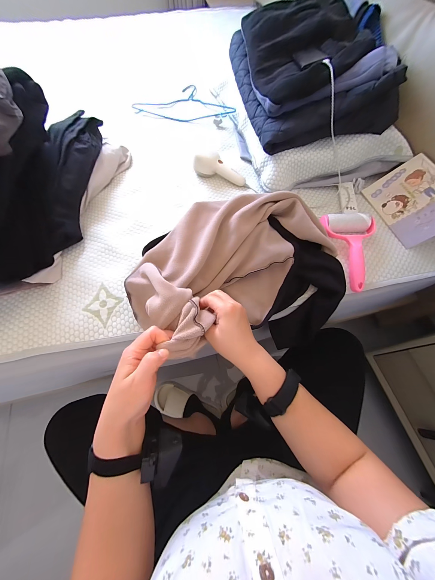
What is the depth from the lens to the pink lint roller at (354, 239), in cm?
49.1
